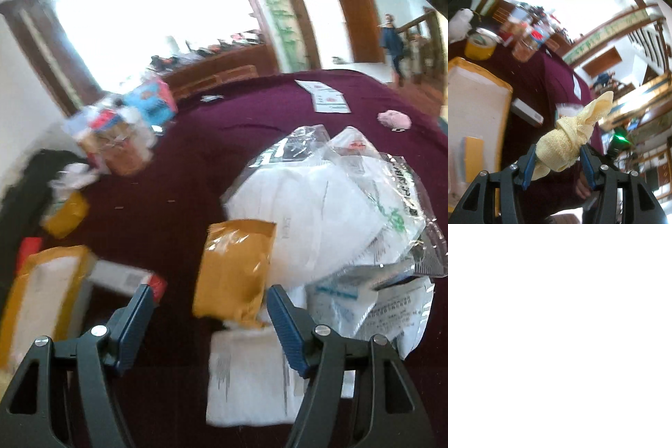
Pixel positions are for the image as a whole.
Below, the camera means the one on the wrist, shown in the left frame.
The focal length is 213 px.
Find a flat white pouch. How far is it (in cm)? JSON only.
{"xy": [249, 376], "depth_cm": 12.1}
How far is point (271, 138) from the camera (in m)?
0.295
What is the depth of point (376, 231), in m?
0.096
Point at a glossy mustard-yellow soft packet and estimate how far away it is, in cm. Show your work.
Pixel: (235, 269)
Opposite edges: (227, 321), (240, 219)
Size in the image = sqrt((240 - 227)^2 + (321 - 219)^2) = 103 px
Real size ≈ 7.0 cm
Distance = focal length * real size / size in the image = 213 * 7.0 / 103 = 14.5 cm
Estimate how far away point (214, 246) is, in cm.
15.0
